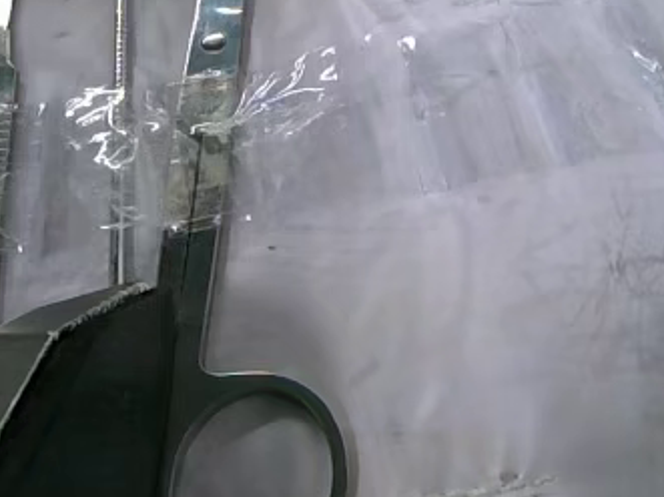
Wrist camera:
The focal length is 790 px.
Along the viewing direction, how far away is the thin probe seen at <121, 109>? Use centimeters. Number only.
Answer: 13.2
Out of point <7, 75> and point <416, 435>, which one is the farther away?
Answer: point <7, 75>
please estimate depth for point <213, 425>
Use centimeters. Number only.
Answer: 9.9
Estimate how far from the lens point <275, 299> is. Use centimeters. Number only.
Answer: 10.8
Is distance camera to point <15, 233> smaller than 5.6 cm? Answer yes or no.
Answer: No.
